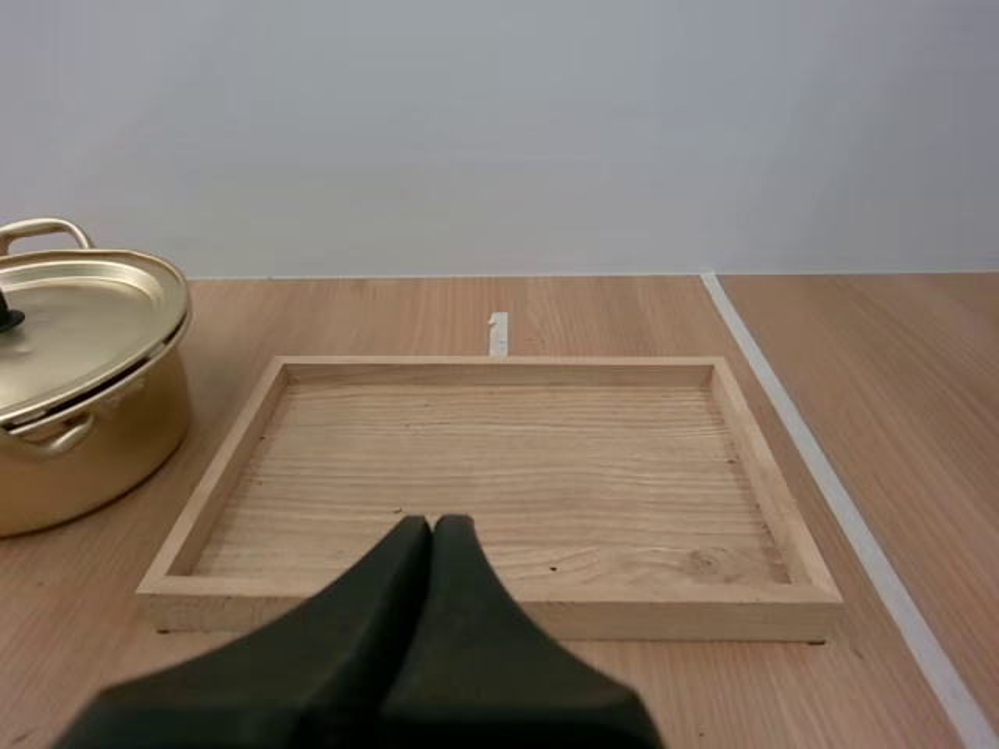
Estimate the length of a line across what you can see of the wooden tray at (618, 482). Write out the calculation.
Physical span ~ 26.1 cm
Edges: (195, 495), (794, 499)
Span in the image = sqrt((794 - 195)**2 + (499 - 495)**2) = 599 px
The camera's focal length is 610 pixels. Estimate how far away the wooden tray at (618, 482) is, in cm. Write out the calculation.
Depth = focal length * physical span / span in the image = 610 * 26.1 / 599 = 26.6 cm
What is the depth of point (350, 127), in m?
0.42
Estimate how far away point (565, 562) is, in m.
0.25
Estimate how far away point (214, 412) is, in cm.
35.2
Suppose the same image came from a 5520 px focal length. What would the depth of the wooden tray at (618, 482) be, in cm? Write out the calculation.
Depth = focal length * physical span / span in the image = 5520 * 26.1 / 599 = 240.5 cm
